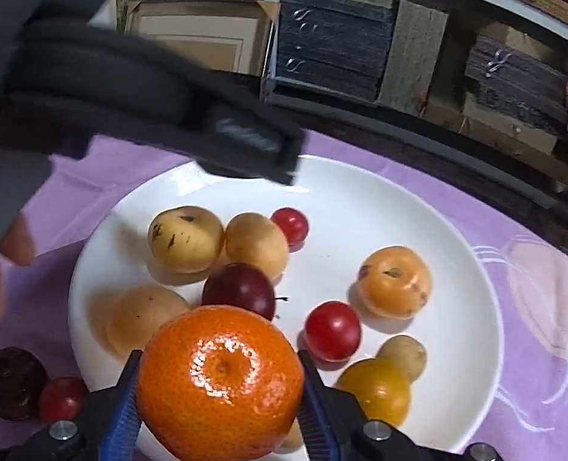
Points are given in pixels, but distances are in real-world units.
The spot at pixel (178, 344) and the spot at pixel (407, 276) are 15.3 cm apart.
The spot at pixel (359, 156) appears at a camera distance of 41.2 cm.
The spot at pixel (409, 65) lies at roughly 113.9 cm from the camera.
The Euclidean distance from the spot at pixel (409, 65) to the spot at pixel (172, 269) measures 121.2 cm.
